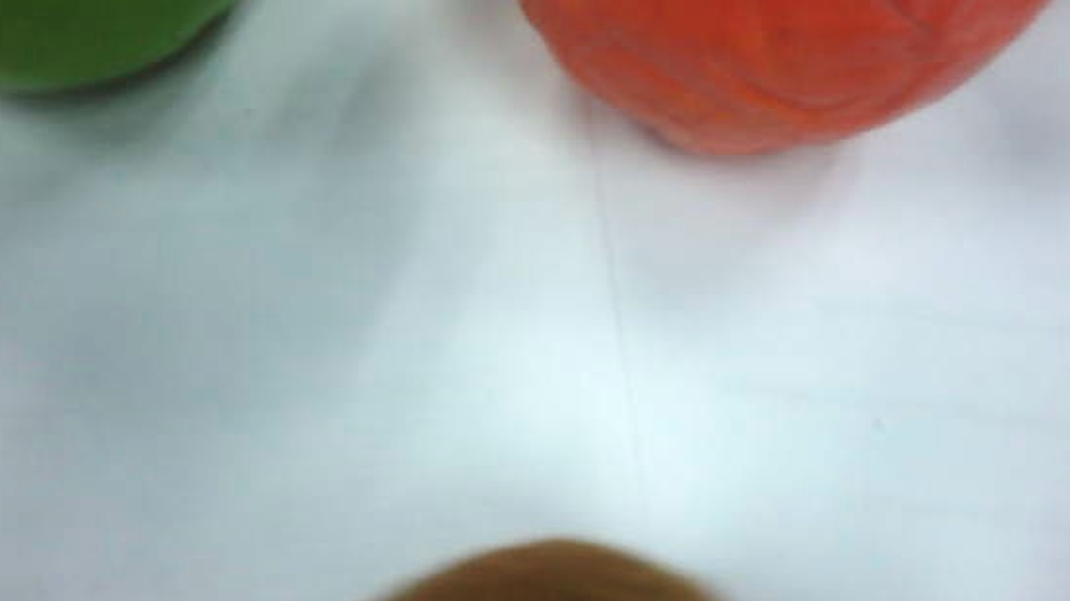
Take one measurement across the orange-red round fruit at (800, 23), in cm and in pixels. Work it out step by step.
True size ≈ 6.1 cm
Edges: (532, 23), (1028, 23)
Apparent size = 1028 − 532 = 496 px
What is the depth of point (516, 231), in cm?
13.9
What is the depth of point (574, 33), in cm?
11.2
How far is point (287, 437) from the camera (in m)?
0.126
